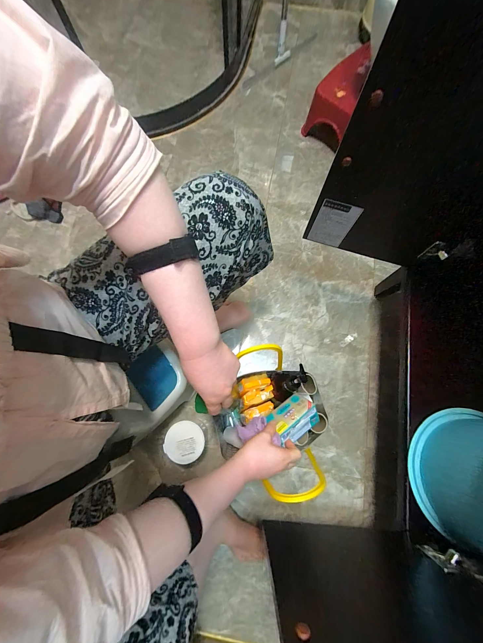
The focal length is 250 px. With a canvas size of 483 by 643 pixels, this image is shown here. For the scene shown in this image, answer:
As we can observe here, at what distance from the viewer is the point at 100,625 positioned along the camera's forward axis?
0.206 m

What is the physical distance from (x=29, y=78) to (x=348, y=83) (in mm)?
1166

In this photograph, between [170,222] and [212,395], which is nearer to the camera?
[170,222]

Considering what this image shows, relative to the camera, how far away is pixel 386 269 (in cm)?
86.0

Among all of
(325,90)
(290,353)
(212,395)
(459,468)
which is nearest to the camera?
(212,395)

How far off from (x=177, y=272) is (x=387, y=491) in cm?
79.6

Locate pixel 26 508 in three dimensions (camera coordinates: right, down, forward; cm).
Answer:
(-23.8, 20.6, 27.3)

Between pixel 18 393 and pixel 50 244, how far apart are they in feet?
2.832

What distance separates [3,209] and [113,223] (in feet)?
3.483

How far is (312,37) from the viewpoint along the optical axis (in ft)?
3.911

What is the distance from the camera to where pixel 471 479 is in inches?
18.31

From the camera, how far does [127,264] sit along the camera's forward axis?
1.220ft

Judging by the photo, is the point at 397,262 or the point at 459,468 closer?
the point at 459,468

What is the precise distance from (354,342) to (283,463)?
1.585 ft

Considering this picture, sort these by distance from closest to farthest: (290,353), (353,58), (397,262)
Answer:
(397,262) < (290,353) < (353,58)

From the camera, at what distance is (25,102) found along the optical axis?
161mm

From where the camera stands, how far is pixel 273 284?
84.1 centimetres

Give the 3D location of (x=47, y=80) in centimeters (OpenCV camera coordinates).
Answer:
(-12.8, -15.9, 16.5)

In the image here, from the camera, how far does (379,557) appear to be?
1.410 feet

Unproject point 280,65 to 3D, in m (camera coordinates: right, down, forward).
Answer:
(0.163, -1.094, 1.075)

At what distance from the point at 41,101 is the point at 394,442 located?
0.913 metres

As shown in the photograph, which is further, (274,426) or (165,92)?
(165,92)

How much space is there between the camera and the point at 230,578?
62.3 centimetres
